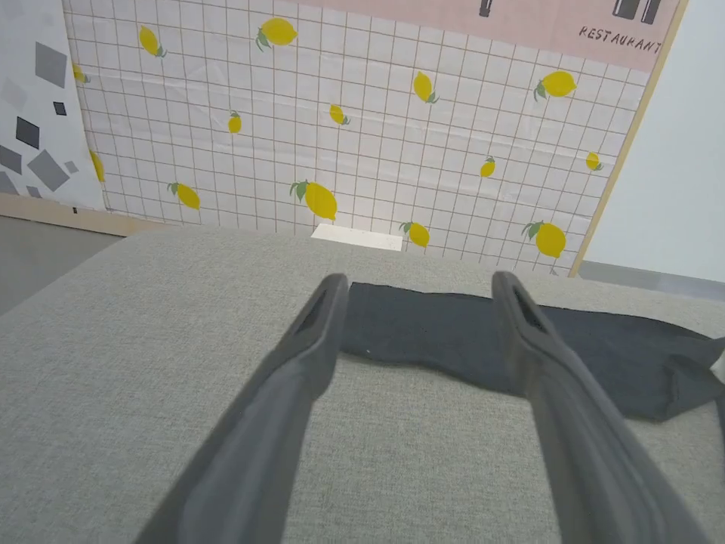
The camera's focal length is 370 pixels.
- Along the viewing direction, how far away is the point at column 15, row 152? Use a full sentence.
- From the viewpoint of this photo, the point at column 15, row 152 is 0.971 metres away.
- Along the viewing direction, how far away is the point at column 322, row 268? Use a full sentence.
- From the viewpoint of this photo, the point at column 322, row 268 is 0.367 metres away.
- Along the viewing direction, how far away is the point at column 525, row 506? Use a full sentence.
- From the viewpoint of this photo, the point at column 525, row 506 is 0.182 metres away.
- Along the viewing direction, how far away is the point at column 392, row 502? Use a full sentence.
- From the viewpoint of this photo, the point at column 392, row 502 is 0.183 metres away.
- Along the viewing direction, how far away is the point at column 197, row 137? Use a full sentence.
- From the viewpoint of this photo, the point at column 197, row 137 is 0.883 metres away.
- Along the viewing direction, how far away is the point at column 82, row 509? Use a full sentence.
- From the viewpoint of this photo, the point at column 82, row 509 is 0.178 metres away.
